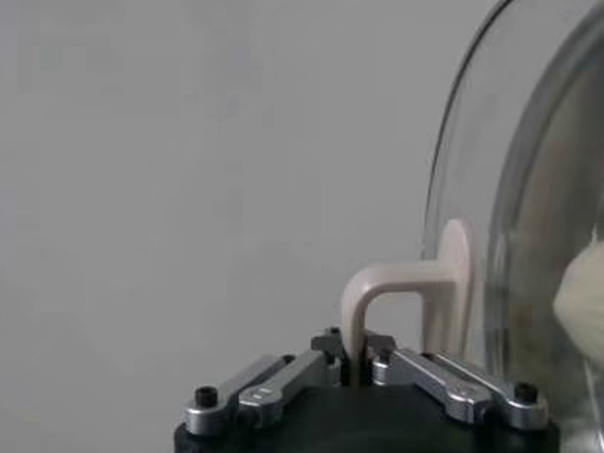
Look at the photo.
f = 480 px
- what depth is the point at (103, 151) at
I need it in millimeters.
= 571
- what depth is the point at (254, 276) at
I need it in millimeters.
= 571
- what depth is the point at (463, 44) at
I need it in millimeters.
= 536
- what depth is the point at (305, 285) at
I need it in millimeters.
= 568
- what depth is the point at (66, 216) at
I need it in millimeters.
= 581
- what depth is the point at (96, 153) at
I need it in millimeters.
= 572
